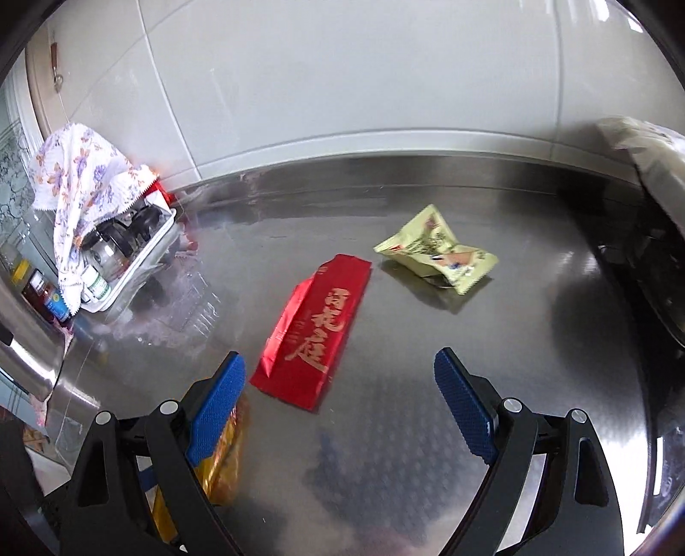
What's the distance between the spot at (x=214, y=356) and the spot at (x=144, y=358)?
A) 427 millimetres
B) 214 millimetres
C) 852 millimetres
D) 108 millimetres
D

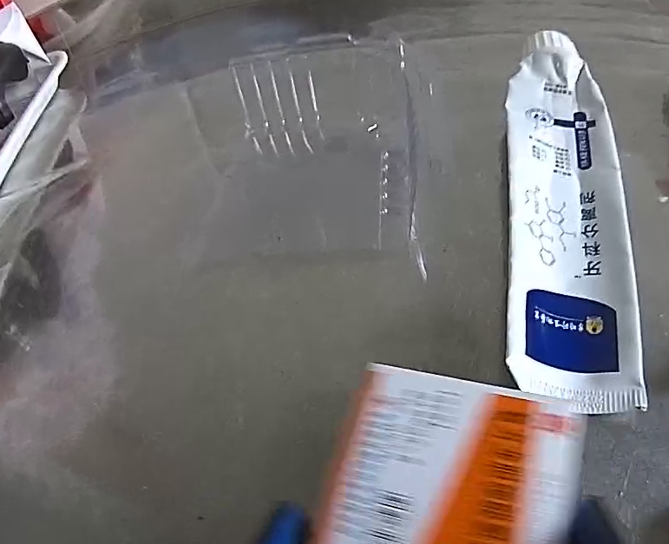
What's the distance between the spot at (x=443, y=205) and the spot at (x=14, y=298)?
A) 364 millimetres
B) 176 millimetres
C) 751 millimetres
D) 1550 millimetres
B

